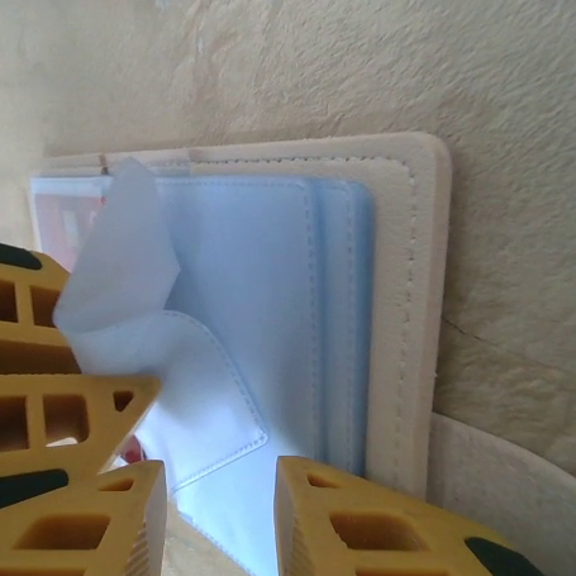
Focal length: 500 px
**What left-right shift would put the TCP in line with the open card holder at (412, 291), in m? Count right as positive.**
+0.029

